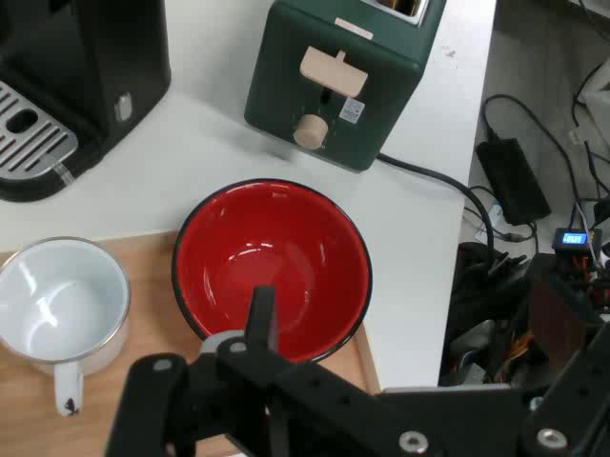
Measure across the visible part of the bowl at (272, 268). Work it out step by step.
True size ≈ 15.8 cm
Edges: (176, 243), (370, 290)
Apparent size = √((370 - 176)² + (290 - 243)²) = 200 px
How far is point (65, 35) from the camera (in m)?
0.408
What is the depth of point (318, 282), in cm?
49.7
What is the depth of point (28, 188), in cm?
47.4
